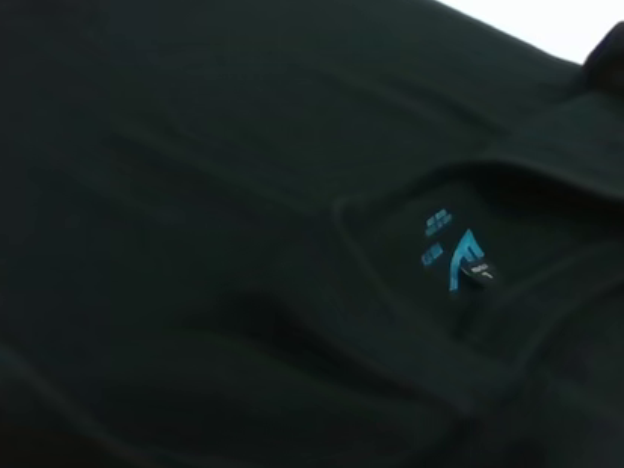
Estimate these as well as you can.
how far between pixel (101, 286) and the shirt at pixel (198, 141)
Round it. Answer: Approx. 10 cm
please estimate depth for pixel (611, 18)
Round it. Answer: Approx. 64 cm
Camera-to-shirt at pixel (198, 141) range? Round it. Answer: Approx. 38 cm
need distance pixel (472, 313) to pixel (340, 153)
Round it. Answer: Approx. 10 cm
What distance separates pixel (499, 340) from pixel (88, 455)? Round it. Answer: Approx. 15 cm
